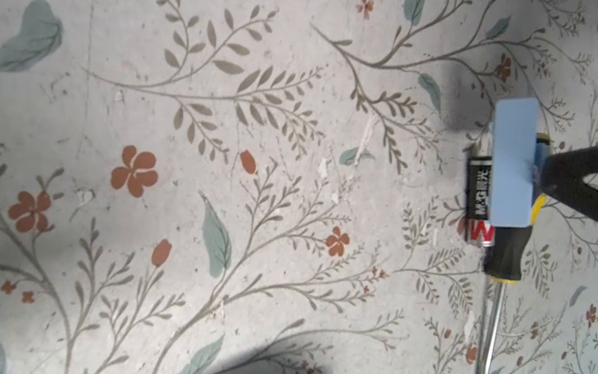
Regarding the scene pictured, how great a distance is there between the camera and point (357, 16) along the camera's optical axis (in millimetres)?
205

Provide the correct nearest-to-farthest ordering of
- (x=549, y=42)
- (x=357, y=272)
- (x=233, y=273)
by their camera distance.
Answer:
1. (x=233, y=273)
2. (x=357, y=272)
3. (x=549, y=42)

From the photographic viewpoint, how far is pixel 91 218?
126mm

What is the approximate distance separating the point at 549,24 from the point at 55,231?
0.325 m

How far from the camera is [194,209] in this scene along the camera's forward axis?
0.499ft

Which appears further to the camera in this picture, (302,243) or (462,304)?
(462,304)

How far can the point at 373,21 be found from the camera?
0.212 m

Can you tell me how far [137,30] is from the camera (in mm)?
135

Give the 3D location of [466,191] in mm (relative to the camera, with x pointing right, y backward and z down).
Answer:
(91, -273, 3)

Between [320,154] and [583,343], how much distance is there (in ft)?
1.071

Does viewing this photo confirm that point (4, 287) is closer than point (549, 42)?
Yes

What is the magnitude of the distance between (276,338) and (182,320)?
0.047m

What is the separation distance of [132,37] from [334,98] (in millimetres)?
94

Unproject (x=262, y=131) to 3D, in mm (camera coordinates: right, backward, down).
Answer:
(-16, -171, -20)

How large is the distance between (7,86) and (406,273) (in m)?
0.201

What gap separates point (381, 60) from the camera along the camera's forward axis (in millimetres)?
217

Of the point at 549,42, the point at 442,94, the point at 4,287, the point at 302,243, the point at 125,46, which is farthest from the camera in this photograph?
the point at 549,42

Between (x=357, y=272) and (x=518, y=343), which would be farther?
(x=518, y=343)

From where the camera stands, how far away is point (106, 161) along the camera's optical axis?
129 millimetres

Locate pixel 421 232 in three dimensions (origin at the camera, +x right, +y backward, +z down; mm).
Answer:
(61, -246, 23)

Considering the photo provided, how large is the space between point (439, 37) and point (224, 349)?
0.183 m

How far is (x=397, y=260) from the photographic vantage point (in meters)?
0.234

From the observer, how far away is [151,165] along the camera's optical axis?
14.0cm
